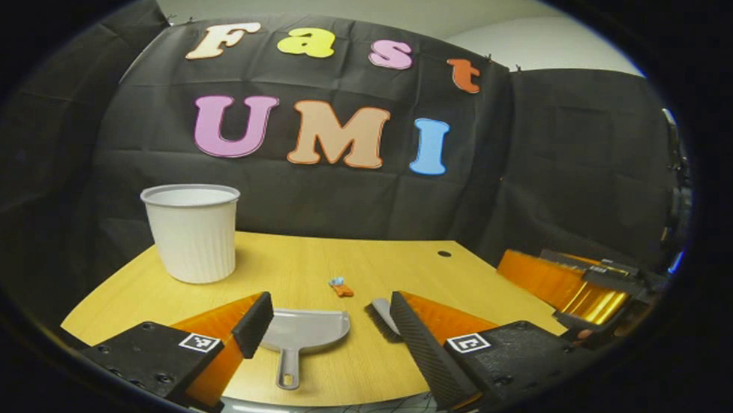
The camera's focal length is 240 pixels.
How much further away from here is the surface at (x=209, y=140) than the surface at (x=410, y=333)? No need to be exact. 529 mm
How much further away from here is the surface at (x=234, y=179) than the surface at (x=184, y=325)? No need to be exact. 626 mm
How much further away from here is the surface at (x=277, y=164) than the surface at (x=260, y=308)? No need to be exact. 610 mm
what is distance of the surface at (x=318, y=100) to the camera
No need to be exact. 703 mm
